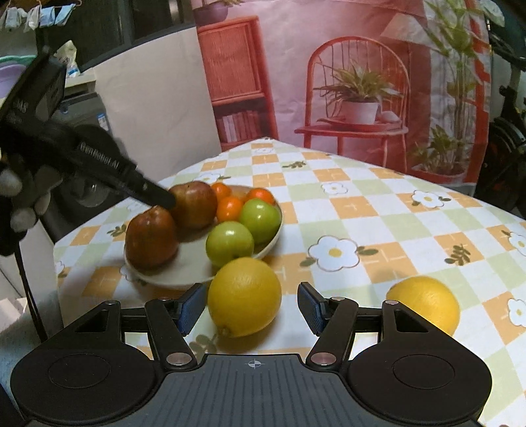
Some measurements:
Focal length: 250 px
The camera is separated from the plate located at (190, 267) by 26.0 cm.
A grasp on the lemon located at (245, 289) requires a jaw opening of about 5.5 cm.
